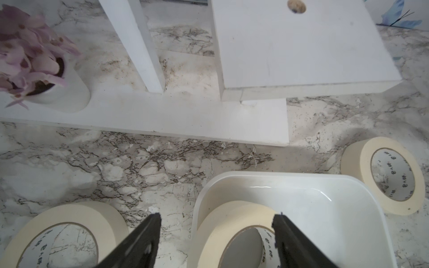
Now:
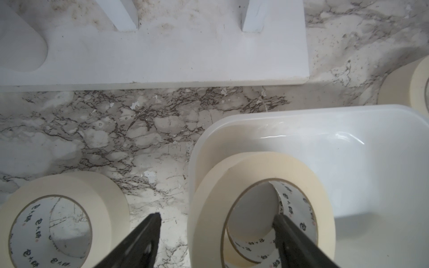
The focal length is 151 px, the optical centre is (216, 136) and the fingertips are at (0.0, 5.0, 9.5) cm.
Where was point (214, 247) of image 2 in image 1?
out of view
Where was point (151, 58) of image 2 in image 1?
[170, 115]
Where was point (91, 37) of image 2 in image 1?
[126, 93]
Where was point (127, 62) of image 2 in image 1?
[151, 115]
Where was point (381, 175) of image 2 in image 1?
[346, 229]
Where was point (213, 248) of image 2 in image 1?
out of view
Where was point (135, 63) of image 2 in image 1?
[157, 117]
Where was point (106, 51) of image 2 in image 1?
[136, 104]
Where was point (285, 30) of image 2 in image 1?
[272, 107]
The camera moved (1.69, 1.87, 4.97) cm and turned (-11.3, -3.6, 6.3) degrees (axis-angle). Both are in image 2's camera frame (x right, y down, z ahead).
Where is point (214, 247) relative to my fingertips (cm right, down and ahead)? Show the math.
Match in image 1: out of view, so can't triangulate
Depth by eye: about 9.3 cm
Right of the camera: about -0.1 cm
Down from the camera: about 6.4 cm
Offset = (right, down, depth) - fingertips = (-0.1, 6.4, 9.3) - (0.0, 5.0, 9.5) = (-0.1, 1.4, -0.2) cm
Between the fingers? maybe
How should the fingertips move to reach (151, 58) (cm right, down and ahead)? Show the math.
Match in image 1: (170, 115)
Lens distortion: small, but non-square pixels can throw off triangulation
Depth by eye: about 19.0 cm
Right of the camera: about -8.2 cm
Down from the camera: about -9.2 cm
Offset = (right, down, depth) - fingertips = (-8.2, -9.2, 19.0) - (0.0, 5.0, 9.5) = (-8.2, -14.2, 9.5) cm
Between the fingers? no
